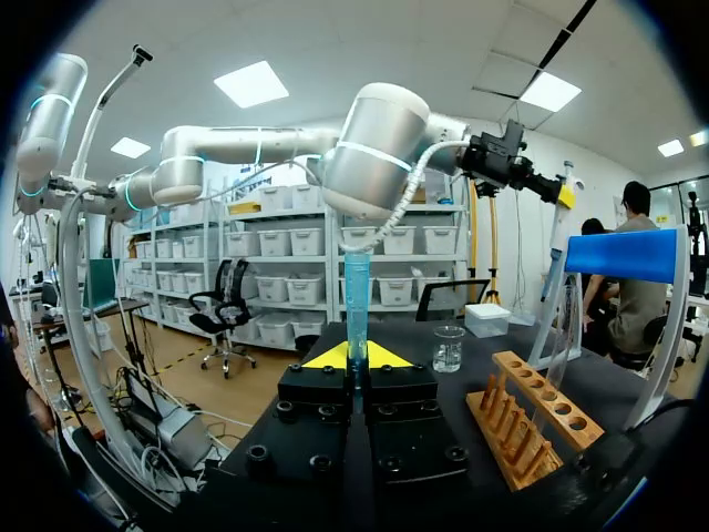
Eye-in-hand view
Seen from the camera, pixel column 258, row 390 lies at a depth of 141 centimeters.
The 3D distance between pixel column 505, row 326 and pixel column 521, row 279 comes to 225 centimeters.
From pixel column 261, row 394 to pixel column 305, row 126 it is 286 centimeters.
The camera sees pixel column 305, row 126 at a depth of 254 centimeters.
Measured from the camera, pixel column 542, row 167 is 217 centimeters away.
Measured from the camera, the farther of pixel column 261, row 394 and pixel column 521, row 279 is pixel column 521, row 279.
